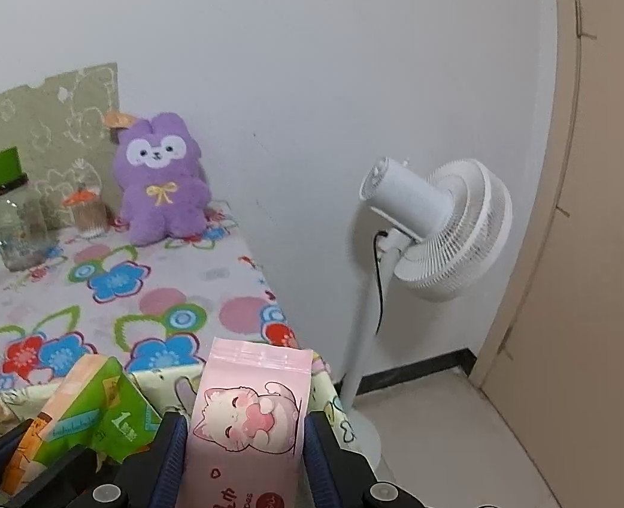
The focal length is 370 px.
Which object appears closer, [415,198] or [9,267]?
[9,267]

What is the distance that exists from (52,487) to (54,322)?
0.335m

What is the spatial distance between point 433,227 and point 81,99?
2.074 feet

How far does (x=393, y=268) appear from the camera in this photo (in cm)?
69.6

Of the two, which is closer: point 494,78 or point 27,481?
point 27,481

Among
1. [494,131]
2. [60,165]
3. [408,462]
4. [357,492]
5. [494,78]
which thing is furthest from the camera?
[408,462]

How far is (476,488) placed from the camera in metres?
0.880

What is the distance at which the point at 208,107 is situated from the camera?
0.588m

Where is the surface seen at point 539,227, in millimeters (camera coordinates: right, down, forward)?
(671, -113, 939)

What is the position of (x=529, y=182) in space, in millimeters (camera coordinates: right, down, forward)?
(653, -241, 955)

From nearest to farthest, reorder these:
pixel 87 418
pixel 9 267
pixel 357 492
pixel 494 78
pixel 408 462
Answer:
pixel 357 492, pixel 87 418, pixel 9 267, pixel 494 78, pixel 408 462

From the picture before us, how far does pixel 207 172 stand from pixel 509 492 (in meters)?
1.211

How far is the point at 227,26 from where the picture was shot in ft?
1.745

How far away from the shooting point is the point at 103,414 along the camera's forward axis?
0.374 ft

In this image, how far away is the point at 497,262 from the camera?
3.388ft

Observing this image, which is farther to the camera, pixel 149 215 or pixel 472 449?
pixel 472 449

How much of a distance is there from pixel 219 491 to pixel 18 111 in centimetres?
65.6

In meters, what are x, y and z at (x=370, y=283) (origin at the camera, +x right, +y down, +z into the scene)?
(0.148, 0.070, 0.915)

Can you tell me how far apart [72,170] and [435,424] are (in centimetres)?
122.5

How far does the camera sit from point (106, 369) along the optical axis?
0.121 metres

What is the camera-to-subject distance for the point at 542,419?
3.071 ft

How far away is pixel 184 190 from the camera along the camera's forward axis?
0.506m

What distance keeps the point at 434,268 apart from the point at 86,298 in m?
0.530
